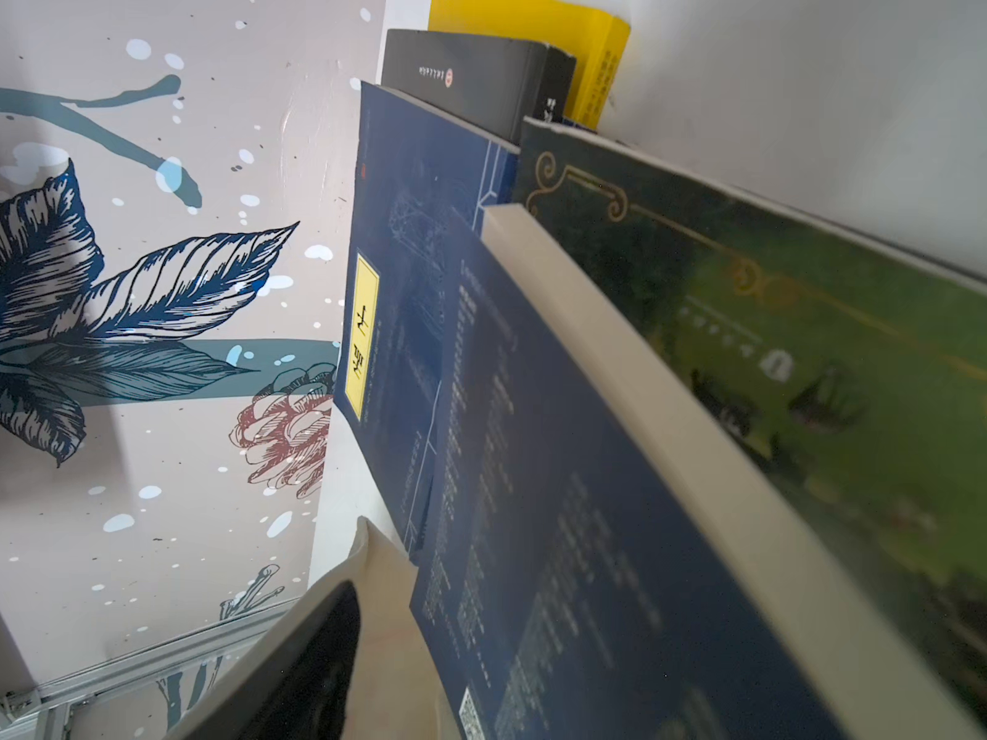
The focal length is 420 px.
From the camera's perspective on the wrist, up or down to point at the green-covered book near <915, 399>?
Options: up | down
up
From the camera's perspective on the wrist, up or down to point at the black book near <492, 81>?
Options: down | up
up
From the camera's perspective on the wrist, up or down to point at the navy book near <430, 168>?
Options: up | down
up
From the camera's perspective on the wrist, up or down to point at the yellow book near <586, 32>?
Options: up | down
up
